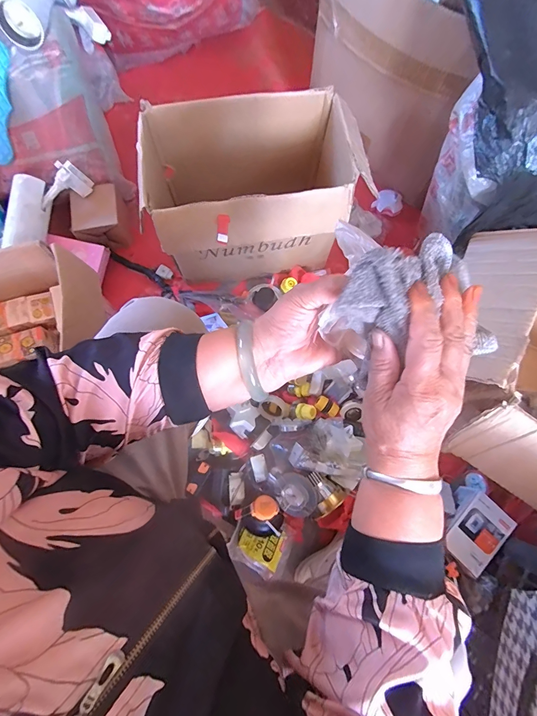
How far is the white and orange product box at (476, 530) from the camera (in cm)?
72.8
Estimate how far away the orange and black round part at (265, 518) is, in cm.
72.6
